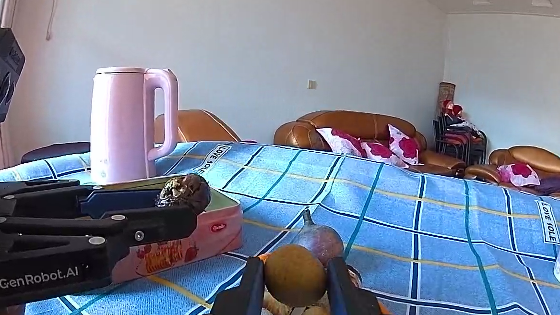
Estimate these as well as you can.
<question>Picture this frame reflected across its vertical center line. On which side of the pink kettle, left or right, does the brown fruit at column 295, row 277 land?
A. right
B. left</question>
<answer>B. left</answer>
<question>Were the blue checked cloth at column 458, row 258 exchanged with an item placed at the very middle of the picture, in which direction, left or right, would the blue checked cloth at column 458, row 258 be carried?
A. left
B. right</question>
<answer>A. left</answer>
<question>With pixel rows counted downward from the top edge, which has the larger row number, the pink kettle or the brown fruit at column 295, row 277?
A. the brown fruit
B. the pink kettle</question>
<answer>A. the brown fruit</answer>
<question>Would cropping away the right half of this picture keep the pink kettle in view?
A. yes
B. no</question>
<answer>A. yes</answer>
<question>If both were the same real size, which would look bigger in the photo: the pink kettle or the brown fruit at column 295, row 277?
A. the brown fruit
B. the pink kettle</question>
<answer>A. the brown fruit</answer>
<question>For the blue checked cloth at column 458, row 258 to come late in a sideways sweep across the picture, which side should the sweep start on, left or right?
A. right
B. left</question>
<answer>B. left</answer>
